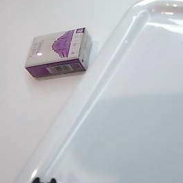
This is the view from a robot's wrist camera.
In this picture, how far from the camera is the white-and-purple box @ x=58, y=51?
~0.379 meters

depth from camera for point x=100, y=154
~0.295 meters

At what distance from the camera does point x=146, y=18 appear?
~0.393 meters

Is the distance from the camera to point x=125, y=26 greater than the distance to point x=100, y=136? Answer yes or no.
yes

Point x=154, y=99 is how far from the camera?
~0.312 meters

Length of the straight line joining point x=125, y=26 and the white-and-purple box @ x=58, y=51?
~0.090 meters

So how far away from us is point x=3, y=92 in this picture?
~0.415 meters

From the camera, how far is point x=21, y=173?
~0.322 meters

